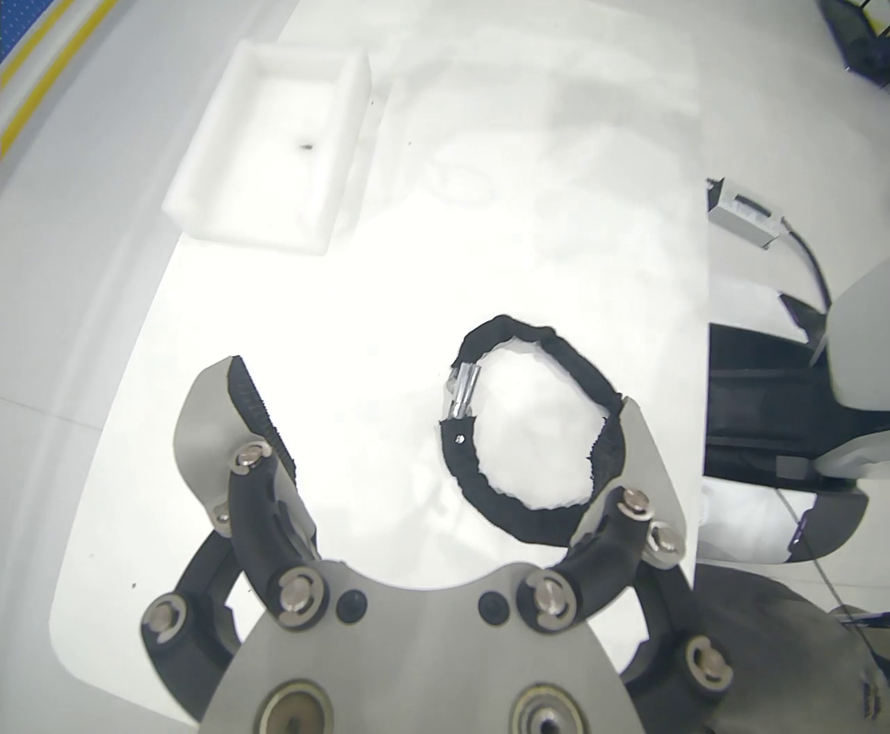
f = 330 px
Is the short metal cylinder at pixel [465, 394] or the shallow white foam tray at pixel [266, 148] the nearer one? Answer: The short metal cylinder.
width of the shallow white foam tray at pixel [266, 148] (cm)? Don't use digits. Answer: Seventeen centimetres.
